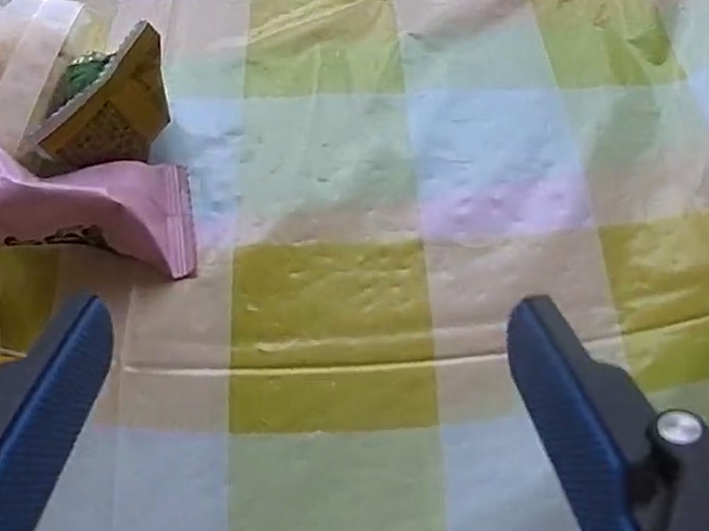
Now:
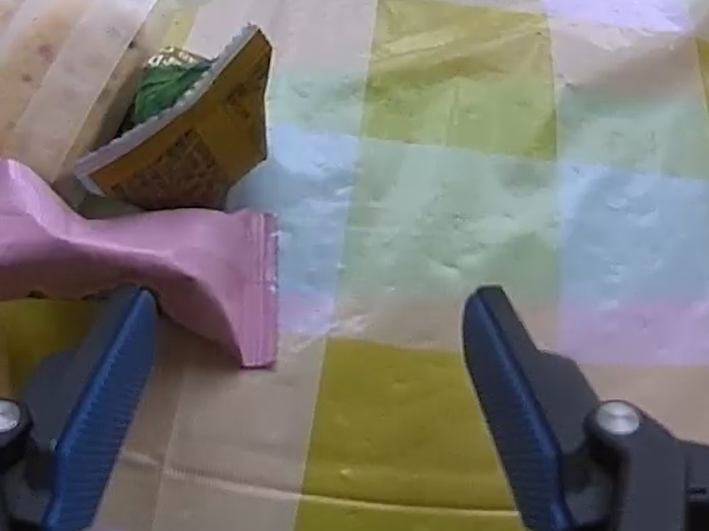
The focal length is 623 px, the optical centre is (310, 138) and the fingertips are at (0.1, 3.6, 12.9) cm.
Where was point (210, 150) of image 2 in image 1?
[125, 116]
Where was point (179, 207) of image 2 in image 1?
[109, 161]
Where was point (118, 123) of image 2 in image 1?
[56, 106]
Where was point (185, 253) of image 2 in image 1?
[117, 190]
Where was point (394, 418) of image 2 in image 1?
[295, 300]
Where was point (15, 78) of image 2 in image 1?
out of view
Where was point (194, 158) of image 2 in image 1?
[114, 123]
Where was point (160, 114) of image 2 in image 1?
[83, 91]
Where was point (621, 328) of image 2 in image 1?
[475, 210]
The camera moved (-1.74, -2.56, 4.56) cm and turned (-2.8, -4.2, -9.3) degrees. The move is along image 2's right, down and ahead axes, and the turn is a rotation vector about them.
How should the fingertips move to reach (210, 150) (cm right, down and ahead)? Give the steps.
Match in image 1: (125, 116)
Lens distortion: small
Corrected for the turn = (125, 116) rotated by (2.8, 4.2, 9.3) degrees = (181, 61)
Disparity in y = 61 - 150 = -89 px
Pixels from centre = 61 - 138 = -77 px
Depth = (focal length * move down - pixels from centre * move ahead) / disparity = (623 * (-2.56) - (-77) * 4.56) / (-89) = (-1594.88 - (-351.12)) / (-89) = -1243.76 / (-89) = 14.0 cm
Right of the camera = (x - centre x) * depth / focal length = (210 - 310) * 14.0 / 623 = -2.2 cm
Down from the camera = (y - centre y) * depth / focal length = (150 - 138) * 14.0 / 623 = 0.3 cm
From the fingertips = (right, down, depth) - fingertips = (-2.2, 0.3, 14.0) - (0.1, 3.6, 12.9) = (-2.3, -3.3, 1.1) cm
Is that point where the fingertips would close? no
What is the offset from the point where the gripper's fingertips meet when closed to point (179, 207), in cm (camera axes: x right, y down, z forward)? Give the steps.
Match in image 1: (109, 161)
Lens distortion: small
Corrected for the turn = (109, 161) rotated by (2.8, 4.2, 9.3) degrees = (159, 102)
Disparity in y = 102 - 207 = -105 px
Pixels from centre = 102 - 138 = -36 px
Depth = (focal length * move down - pixels from centre * move ahead) / disparity = (623 * (-2.56) - (-36) * 4.56) / (-105) = (-1594.88 - (-164.16)) / (-105) = -1430.72 / (-105) = 13.6 cm
Right of the camera = (x - centre x) * depth / focal length = (179 - 310) * 13.6 / 623 = -2.9 cm
Down from the camera = (y - centre y) * depth / focal length = (207 - 138) * 13.6 / 623 = 1.5 cm
From the fingertips = (right, down, depth) - fingertips = (-2.9, 1.5, 13.6) - (0.1, 3.6, 12.9) = (-3.0, -2.1, 0.7) cm
Is that point where the fingertips would close? no
